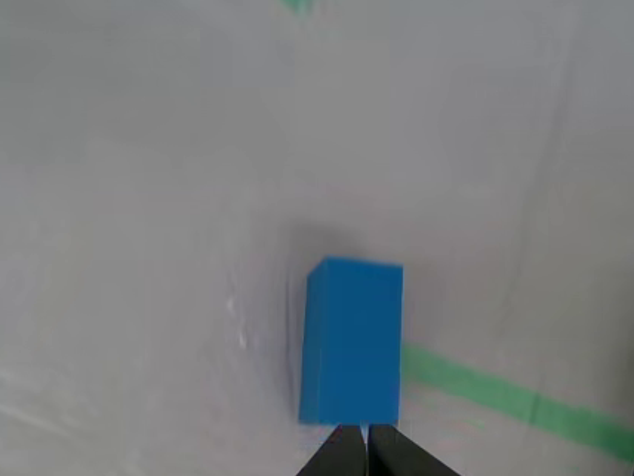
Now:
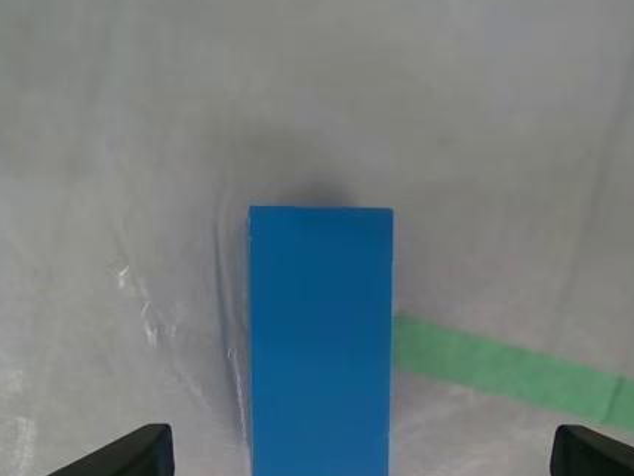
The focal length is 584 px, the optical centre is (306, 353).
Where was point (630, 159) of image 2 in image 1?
[533, 261]
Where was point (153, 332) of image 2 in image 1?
[244, 340]
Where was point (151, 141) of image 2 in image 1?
[253, 226]
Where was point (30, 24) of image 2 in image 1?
[189, 156]
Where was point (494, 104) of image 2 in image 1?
[453, 223]
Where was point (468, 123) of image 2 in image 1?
[439, 233]
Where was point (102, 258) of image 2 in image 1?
[217, 291]
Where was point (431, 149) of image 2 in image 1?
[418, 245]
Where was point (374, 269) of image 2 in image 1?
[391, 298]
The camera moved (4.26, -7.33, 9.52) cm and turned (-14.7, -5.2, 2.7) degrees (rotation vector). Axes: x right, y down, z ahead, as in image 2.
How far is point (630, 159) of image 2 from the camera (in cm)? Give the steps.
Same point in image 1: (533, 261)
Lens distortion: small
Corrected for the turn = (533, 261) rotated by (14.7, 5.2, -2.7) degrees = (610, 75)
Shift in y = 75 - 159 = -84 px
Pixels from centre = 75 - 353 = -278 px
Depth = (focal length · move down - pixels from centre · move ahead) / shift = (584 · (-7.33) - (-278) · 9.52) / (-84) = (-4280.72 - (-2646.56)) / (-84) = -1634.16 / (-84) = 19.5 cm
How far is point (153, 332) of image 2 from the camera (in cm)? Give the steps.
Same point in image 1: (244, 340)
Lens distortion: small
Corrected for the turn = (244, 340) rotated by (14.7, 5.2, -2.7) degrees = (292, 188)
Shift in y = 188 - 332 = -144 px
Pixels from centre = 188 - 353 = -165 px
Depth = (focal length · move down - pixels from centre · move ahead) / shift = (584 · (-7.33) - (-165) · 9.52) / (-144) = (-4280.72 - (-1570.8)) / (-144) = -2709.92 / (-144) = 18.8 cm
